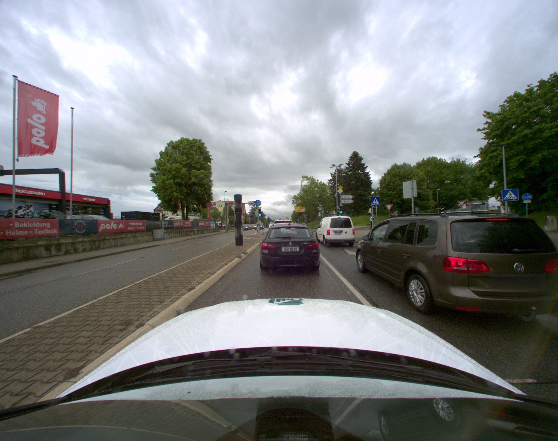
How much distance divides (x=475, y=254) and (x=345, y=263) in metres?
4.59

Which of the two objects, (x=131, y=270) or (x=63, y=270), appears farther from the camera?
(x=63, y=270)

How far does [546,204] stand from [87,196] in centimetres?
6016

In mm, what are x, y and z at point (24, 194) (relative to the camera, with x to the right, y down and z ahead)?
(-29020, -2720, 23469)

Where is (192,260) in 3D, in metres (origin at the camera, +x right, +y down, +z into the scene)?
(-3.44, 1.53, 7.95)

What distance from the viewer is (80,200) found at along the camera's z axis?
98.7ft

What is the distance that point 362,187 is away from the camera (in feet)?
188

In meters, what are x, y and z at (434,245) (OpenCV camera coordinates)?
(2.34, 0.40, 3.23)

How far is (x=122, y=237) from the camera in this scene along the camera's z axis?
53.5 feet

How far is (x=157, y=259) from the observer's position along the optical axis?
953cm

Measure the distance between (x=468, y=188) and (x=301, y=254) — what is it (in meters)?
72.4

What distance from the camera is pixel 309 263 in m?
5.57

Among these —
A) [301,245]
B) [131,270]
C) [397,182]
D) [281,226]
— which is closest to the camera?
[301,245]

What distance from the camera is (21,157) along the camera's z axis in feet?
34.8

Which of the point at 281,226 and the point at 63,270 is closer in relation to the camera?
the point at 281,226

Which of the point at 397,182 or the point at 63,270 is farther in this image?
the point at 397,182

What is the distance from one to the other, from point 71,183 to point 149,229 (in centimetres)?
738

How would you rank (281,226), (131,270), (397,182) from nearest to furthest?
(281,226) → (131,270) → (397,182)

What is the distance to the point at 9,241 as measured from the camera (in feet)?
32.5

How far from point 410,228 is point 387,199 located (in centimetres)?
5252

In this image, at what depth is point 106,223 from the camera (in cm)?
1506

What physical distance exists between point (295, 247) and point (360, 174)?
58.0 metres

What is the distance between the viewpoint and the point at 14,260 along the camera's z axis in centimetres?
967
